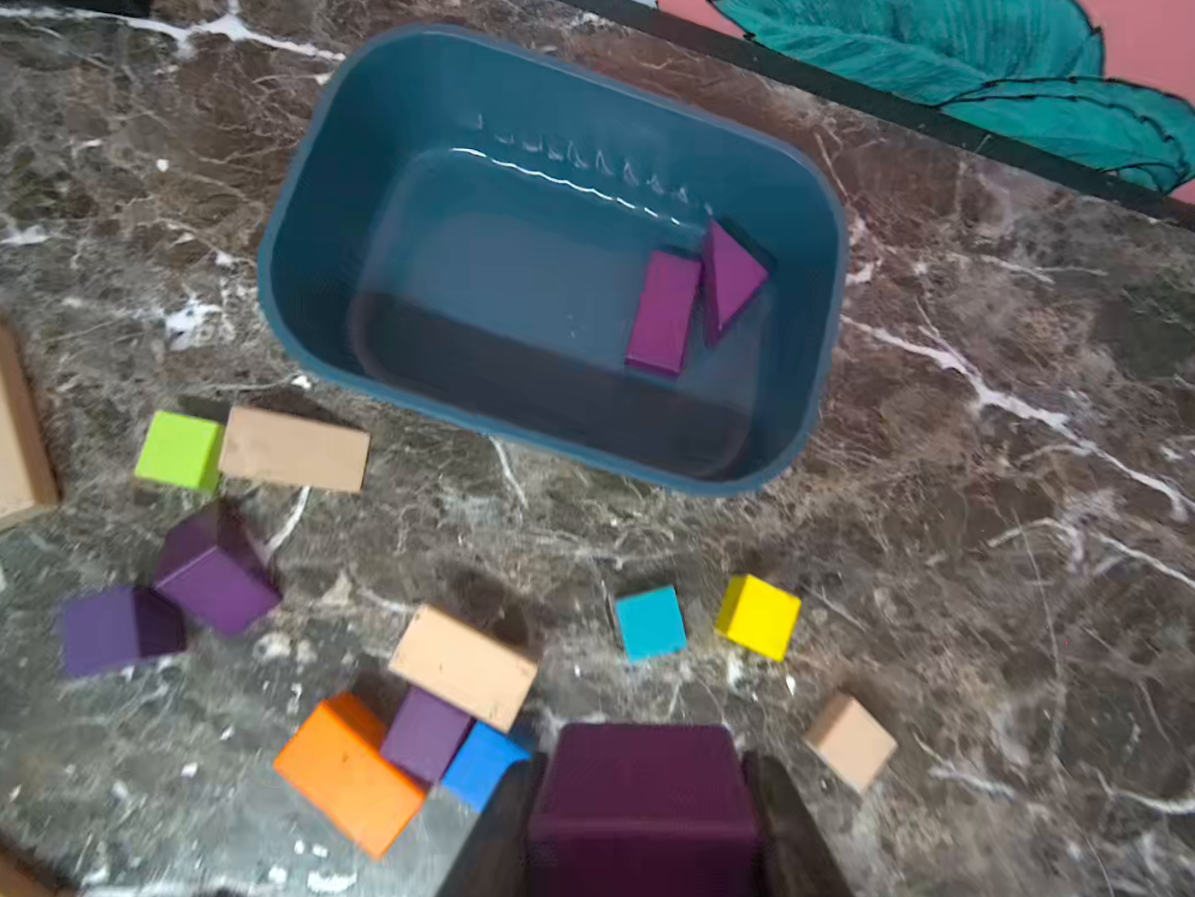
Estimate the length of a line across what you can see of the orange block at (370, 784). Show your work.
Real span ≈ 5.9 cm
Endpoints: (304, 723), (410, 820)
Span in pixels = √((410 - 304)² + (820 - 723)²) = 144 px
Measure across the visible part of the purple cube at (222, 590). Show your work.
Real span ≈ 5.5 cm
Endpoints: (179, 525), (247, 627)
Span in pixels = √((247 - 179)² + (627 - 525)²) = 123 px
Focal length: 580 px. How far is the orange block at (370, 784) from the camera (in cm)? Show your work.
Distance = focal length × real span / span in pixels = 580 × 5.9 / 144 = 23.8 cm
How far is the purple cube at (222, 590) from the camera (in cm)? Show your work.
Distance = focal length × real span / span in pixels = 580 × 5.5 / 123 = 25.9 cm
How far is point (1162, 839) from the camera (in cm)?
30.4
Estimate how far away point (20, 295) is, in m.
0.289
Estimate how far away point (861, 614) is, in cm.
30.8
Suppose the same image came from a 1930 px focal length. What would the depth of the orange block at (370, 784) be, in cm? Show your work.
Distance = focal length × real span / span in pixels = 1930 × 5.9 / 144 = 79.1 cm
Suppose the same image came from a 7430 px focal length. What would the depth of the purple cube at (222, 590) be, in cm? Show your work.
Distance = focal length × real span / span in pixels = 7430 × 5.5 / 123 = 332.2 cm
